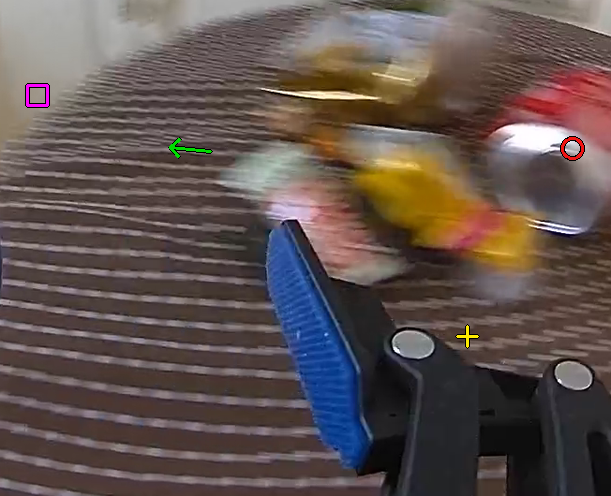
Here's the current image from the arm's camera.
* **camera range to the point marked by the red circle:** 0.23 m
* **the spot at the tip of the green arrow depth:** 0.31 m
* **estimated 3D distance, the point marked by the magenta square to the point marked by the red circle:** 1.04 m
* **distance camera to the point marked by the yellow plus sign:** 0.23 m
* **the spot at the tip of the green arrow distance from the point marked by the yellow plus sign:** 0.19 m
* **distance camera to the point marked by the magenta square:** 1.01 m
